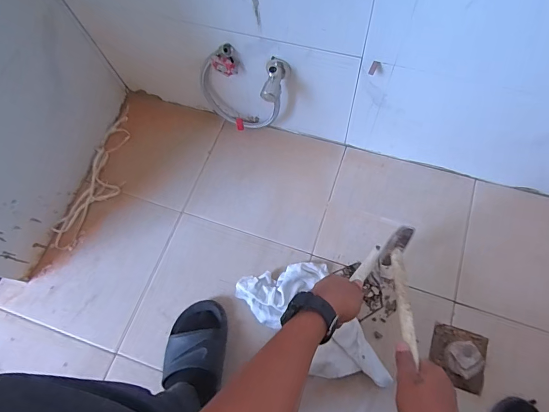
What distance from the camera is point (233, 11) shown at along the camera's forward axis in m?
0.56

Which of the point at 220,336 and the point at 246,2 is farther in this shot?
the point at 220,336

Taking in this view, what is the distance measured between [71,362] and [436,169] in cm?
85.4

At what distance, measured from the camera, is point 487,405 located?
62.7 cm

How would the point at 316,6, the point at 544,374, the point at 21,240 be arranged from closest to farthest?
the point at 316,6
the point at 544,374
the point at 21,240

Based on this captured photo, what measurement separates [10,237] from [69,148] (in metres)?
0.21

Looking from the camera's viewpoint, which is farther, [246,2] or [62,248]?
[62,248]

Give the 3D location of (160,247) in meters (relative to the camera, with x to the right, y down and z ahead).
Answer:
(-0.240, 0.087, 0.771)

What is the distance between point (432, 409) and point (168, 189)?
65.4cm

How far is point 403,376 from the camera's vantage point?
1.440ft

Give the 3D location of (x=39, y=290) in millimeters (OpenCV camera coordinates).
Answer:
(-484, 174, 773)

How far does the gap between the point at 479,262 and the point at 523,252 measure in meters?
0.10

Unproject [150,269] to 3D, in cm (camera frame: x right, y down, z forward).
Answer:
(-25.6, 13.1, 75.8)

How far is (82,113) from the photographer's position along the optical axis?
80.5 centimetres

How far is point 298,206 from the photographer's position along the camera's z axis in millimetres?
781

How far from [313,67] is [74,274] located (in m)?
0.64

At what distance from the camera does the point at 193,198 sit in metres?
0.80

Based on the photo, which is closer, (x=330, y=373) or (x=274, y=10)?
(x=274, y=10)

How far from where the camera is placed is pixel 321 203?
2.560ft

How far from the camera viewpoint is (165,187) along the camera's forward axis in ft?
2.70

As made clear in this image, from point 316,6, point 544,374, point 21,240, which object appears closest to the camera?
point 316,6

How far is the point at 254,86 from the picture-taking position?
72.3cm

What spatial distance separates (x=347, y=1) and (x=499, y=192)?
22.61 inches
